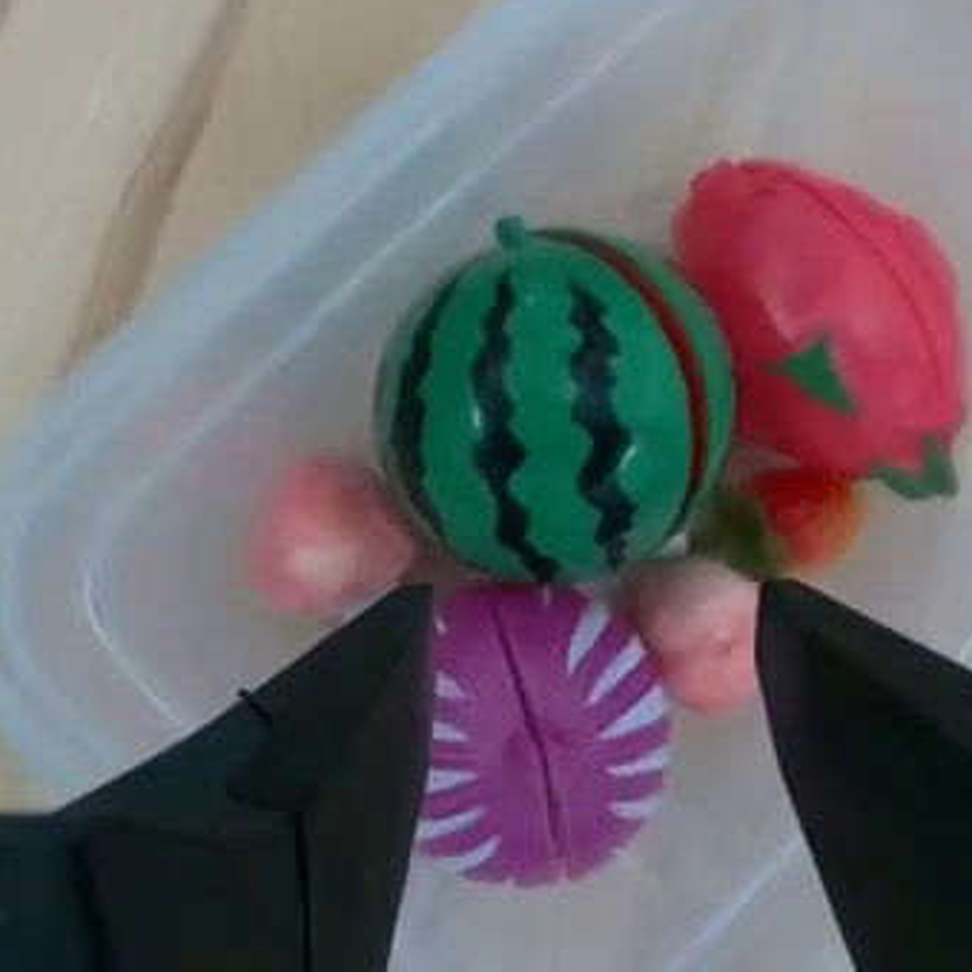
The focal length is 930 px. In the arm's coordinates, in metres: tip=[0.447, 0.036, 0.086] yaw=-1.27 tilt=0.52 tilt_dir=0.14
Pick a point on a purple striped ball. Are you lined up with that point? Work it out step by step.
Purple striped ball: pixel (546, 721)
Where the gripper would land: (539, 613)
Offset right in the picture ~ 0.001 m
Offset up in the picture ~ -0.018 m
Picture right, in the arm's axes = (cos(yaw), sin(yaw)) = (cos(-1.27), sin(-1.27)) = (0.296, -0.955)
Picture up, in the arm's axes = (-sin(yaw), cos(yaw)) = (0.955, 0.296)
Move = offset right * picture right + offset up * picture up = 0.001 * (0.296, -0.955) + (-0.018) * (0.955, 0.296) = (-0.017, -0.006) m
Target = tip + move = (0.447, 0.036) + (-0.017, -0.006) = (0.430, 0.030) m
Length of the move = sqrt((-0.017)**2 + (-0.006)**2) = 0.018 m
Lined up (within 0.02 m)? 0.018 < 0.02, so yes
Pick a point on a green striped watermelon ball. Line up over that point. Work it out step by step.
Green striped watermelon ball: pixel (554, 434)
Where the gripper would land: (539, 613)
Offset right in the picture ~ -0.001 m
Offset up in the picture ~ 0.027 m
Picture right, in the arm's axes = (cos(yaw), sin(yaw)) = (cos(-1.27), sin(-1.27)) = (0.296, -0.955)
Picture up, in the arm's axes = (-sin(yaw), cos(yaw)) = (0.955, 0.296)
Move = offset right * picture right + offset up * picture up = -0.001 * (0.296, -0.955) + 0.027 * (0.955, 0.296) = (0.025, 0.009) m
Target = tip + move = (0.447, 0.036) + (0.025, 0.009) = (0.472, 0.045) m
Length of the move = sqrt(0.025**2 + 0.009**2) = 0.027 m
Lined up to begin with (within 0.02 m)? 0.027 >= 0.02, so no
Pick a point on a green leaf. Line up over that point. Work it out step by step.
Green leaf: pixel (818, 377)
Where the gripper would land: (539, 613)
Offset right in the picture ~ 0.048 m
Offset up in the picture ~ 0.041 m
Picture right, in the arm's axes = (cos(yaw), sin(yaw)) = (cos(-1.27), sin(-1.27)) = (0.296, -0.955)
Picture up, in the arm's axes = (-sin(yaw), cos(yaw)) = (0.955, 0.296)
Move = offset right * picture right + offset up * picture up = 0.048 * (0.296, -0.955) + 0.041 * (0.955, 0.296) = (0.053, -0.034) m
Target = tip + move = (0.447, 0.036) + (0.053, -0.034) = (0.500, 0.002) m
Length of the move = sqrt(0.053**2 + (-0.034)**2) = 0.063 m
Lined up to begin with (within 0.02 m)? 0.063 >= 0.02, so no
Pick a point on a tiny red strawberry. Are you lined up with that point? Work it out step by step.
Tiny red strawberry: pixel (807, 514)
Where the gripper would land: (539, 613)
Offset right in the picture ~ 0.054 m
Offset up in the picture ~ 0.019 m
Picture right, in the arm's axes = (cos(yaw), sin(yaw)) = (cos(-1.27), sin(-1.27)) = (0.296, -0.955)
Picture up, in the arm's axes = (-sin(yaw), cos(yaw)) = (0.955, 0.296)
Move = offset right * picture right + offset up * picture up = 0.054 * (0.296, -0.955) + 0.019 * (0.955, 0.296) = (0.034, -0.046) m
Target = tip + move = (0.447, 0.036) + (0.034, -0.046) = (0.481, -0.010) m
Length of the move = sqrt(0.034**2 + (-0.046)**2) = 0.057 m
Lined up (within 0.02 m)? 0.057 >= 0.02, so no
